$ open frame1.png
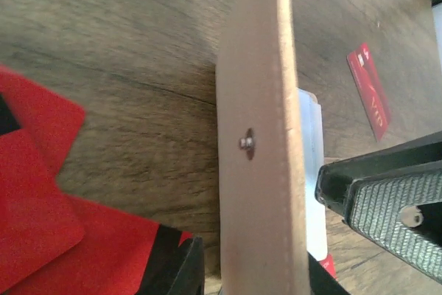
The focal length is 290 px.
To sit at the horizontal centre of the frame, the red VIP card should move left.
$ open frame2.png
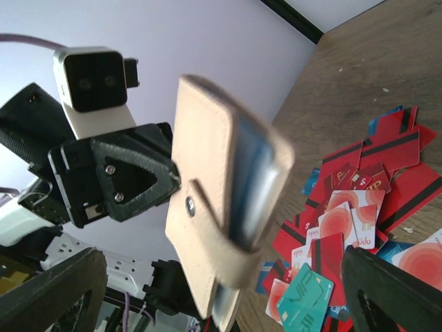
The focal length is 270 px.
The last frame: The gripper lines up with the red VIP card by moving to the right.
